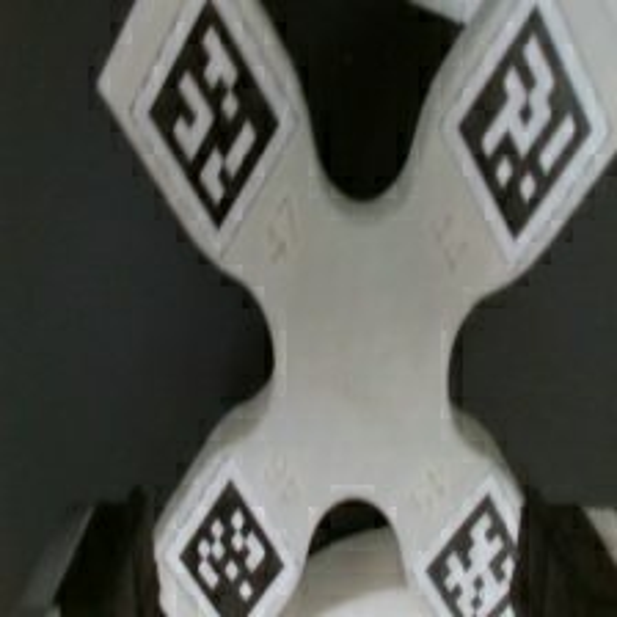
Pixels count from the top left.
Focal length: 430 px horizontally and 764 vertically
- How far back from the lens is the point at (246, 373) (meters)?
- Looks like 0.147m.
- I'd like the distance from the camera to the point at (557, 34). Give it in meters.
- Approximately 0.089m.
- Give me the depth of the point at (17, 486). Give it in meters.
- Depth: 0.158m.
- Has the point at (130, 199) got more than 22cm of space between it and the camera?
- Nope.
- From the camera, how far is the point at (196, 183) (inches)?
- The point at (196, 183) sits about 3.7in away.
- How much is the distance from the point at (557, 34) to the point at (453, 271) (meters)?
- roughly 0.034m
